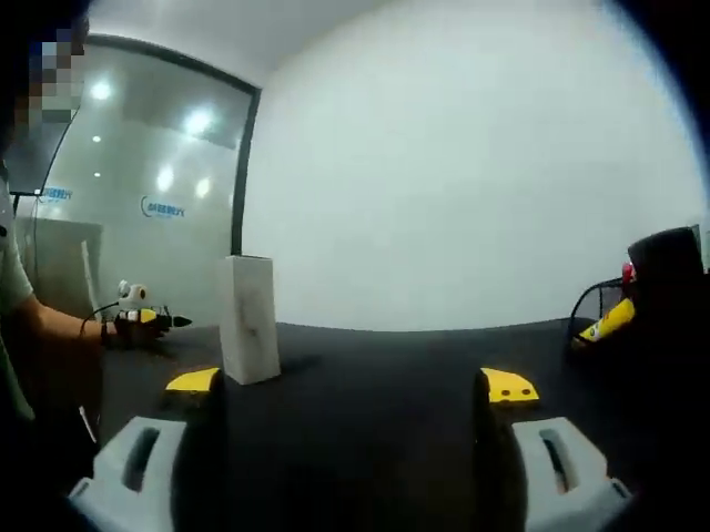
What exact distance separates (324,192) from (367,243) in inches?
11.16

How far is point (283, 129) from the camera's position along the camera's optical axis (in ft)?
3.480

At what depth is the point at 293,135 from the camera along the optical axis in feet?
3.286

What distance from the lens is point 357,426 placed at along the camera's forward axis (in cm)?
17.4

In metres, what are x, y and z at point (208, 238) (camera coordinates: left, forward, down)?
(0.750, 1.041, -0.134)

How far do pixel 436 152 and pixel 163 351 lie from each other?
34.87 inches

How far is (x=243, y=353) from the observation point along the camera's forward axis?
27.3 cm

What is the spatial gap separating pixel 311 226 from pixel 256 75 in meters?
1.430

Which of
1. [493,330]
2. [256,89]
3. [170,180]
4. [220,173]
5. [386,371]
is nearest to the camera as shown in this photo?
[386,371]

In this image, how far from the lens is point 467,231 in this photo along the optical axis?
0.565 meters

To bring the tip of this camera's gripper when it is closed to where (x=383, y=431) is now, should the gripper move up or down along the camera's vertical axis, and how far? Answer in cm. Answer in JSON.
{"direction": "down", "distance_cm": 8.7}

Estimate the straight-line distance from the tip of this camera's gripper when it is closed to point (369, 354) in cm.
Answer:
31.5

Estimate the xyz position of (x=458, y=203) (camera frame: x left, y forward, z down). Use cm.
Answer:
(-28.9, 58.1, -16.8)

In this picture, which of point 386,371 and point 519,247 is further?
point 519,247

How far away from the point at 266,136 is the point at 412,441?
56.78 inches

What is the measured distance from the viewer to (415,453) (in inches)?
4.88

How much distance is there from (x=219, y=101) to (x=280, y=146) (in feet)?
2.145

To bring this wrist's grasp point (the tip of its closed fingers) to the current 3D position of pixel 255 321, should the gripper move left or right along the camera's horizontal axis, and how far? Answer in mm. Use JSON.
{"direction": "left", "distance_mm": 144}

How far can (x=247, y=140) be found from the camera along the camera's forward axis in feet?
4.057

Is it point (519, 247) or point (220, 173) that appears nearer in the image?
point (519, 247)

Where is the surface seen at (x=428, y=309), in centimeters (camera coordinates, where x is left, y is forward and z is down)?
(-20.7, 61.3, 12.4)

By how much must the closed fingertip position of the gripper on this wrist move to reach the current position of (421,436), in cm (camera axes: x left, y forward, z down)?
(-4.4, 1.9, 8.3)

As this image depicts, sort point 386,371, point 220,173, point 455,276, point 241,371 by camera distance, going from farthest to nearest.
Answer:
point 220,173 → point 455,276 → point 386,371 → point 241,371

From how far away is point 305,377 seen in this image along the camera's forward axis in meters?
0.308

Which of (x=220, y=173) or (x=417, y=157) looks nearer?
(x=417, y=157)

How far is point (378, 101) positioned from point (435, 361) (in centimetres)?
88.5

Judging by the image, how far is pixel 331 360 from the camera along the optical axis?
1.279ft
